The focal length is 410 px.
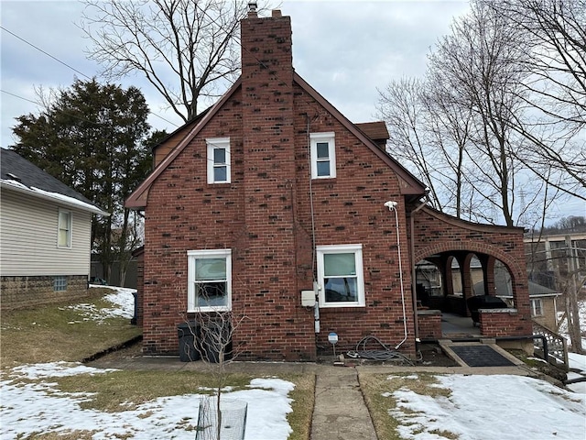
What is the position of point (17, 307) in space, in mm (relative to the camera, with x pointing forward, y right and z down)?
(13156, -8867, 2818)

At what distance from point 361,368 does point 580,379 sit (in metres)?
6.63

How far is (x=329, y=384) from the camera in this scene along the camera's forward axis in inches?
287

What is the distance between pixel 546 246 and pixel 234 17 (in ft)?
114

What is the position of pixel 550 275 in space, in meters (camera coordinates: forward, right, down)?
(35.41, 22.35, 4.80)

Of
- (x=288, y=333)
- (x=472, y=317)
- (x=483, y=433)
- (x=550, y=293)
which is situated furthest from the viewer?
(x=550, y=293)

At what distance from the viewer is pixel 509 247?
11.2 metres

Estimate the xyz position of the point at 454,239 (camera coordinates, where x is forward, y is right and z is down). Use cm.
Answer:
(1125, 445, 54)

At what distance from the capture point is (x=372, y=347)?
9.40 metres

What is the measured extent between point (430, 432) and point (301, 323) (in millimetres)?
4378

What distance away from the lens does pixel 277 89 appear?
9.87m

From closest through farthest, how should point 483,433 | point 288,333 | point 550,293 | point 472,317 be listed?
1. point 483,433
2. point 288,333
3. point 472,317
4. point 550,293

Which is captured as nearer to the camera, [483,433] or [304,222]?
[483,433]

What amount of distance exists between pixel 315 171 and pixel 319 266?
2342mm

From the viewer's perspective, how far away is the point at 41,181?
16.1 meters

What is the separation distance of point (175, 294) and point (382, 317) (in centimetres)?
494

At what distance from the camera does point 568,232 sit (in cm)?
3391

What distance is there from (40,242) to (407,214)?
13.0 metres

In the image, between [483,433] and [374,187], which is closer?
[483,433]

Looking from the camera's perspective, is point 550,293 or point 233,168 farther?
point 550,293

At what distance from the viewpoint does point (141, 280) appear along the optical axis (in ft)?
44.9

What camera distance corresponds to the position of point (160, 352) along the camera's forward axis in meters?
9.73

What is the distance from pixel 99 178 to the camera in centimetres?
2880
